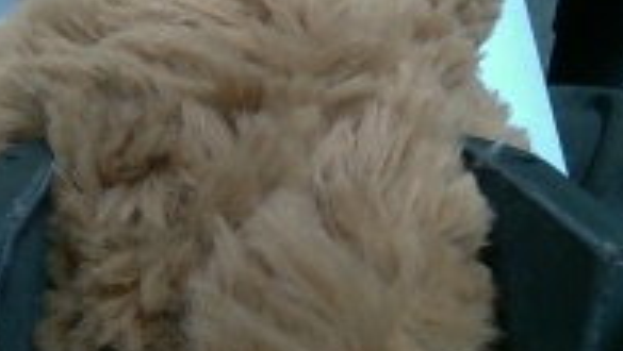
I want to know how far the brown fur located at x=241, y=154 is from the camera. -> Around 9 centimetres.
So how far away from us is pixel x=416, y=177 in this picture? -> Roughly 9 centimetres.
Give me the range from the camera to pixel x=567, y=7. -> It's 50 centimetres away.
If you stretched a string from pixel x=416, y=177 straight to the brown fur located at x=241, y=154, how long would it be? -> Straight line: 2 centimetres.
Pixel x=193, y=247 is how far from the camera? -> Maybe 8 centimetres.
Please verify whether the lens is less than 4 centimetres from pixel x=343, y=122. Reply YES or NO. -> NO
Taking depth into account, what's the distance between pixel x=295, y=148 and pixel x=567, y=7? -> Just about 45 centimetres.
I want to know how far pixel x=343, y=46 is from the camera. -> Around 10 centimetres.
